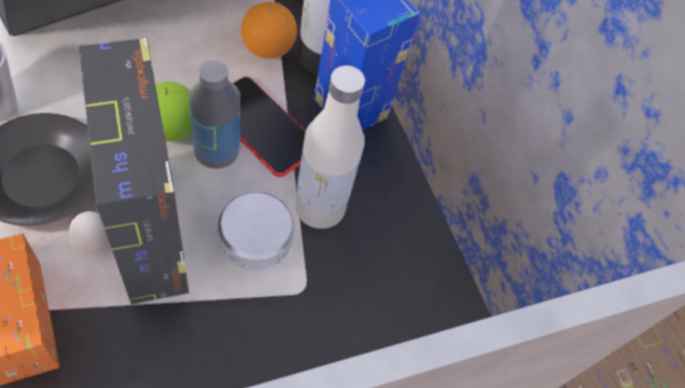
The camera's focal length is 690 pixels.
in the picture how much farther away the plate @ [32, 170] is than the box @ [7, 310]
Report lengths in centimeters. A rough figure will do. Write numbers in words.
sixteen centimetres
in the picture how much farther away point [252, 106] is than the can @ [256, 230]
Report lengths in centimeters. A rough figure will do. Write numbers in words.
twelve centimetres
in the picture how much farther away point [238, 97] is than point [155, 212]
Report lengths in centimeters. A rough figure will do. Write numbers in words.
eighteen centimetres
in the picture how much farther away point [370, 9] is than point [140, 164]
Report lengths in centimeters. A rough figure will do. Write numbers in words.
seventeen centimetres
In this image, is point [16, 21] over 50 centimetres away from the camera?
yep
What distance separates point [404, 43] from the camera, in centimeters? A rough figure will do. Write numbers in words.
seventy-seven centimetres
